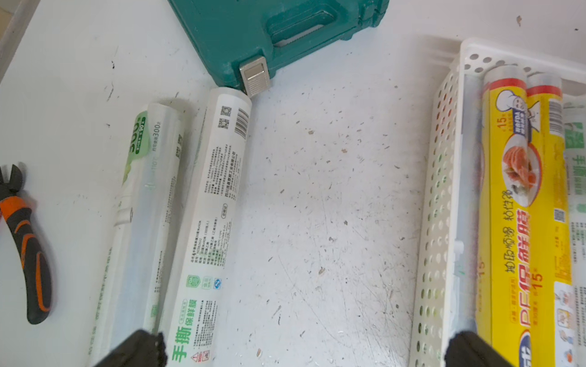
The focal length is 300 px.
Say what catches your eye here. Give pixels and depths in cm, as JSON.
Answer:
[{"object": "clearer roll", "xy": [143, 204], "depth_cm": 28.7}, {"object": "barcode", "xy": [241, 123], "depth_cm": 31.9}]

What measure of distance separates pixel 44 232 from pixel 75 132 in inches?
4.17

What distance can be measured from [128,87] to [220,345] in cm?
29.4

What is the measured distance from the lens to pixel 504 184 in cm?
27.7

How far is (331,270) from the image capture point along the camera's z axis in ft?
1.048

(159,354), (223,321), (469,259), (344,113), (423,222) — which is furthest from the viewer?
(344,113)

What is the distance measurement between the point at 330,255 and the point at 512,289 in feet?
0.534

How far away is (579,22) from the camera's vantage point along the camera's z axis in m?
0.432

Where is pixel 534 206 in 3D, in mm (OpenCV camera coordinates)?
(224, 20, 271)

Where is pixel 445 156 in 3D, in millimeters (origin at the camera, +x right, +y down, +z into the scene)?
(157, -26, 303)

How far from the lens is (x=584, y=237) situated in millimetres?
293

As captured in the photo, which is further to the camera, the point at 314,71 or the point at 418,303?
the point at 314,71

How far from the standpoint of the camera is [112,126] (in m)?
0.357

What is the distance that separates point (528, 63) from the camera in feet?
1.033

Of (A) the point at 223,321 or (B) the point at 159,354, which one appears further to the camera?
(A) the point at 223,321

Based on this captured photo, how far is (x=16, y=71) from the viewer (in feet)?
1.223

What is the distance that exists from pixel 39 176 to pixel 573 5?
0.758 meters

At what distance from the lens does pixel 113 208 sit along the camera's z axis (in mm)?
330
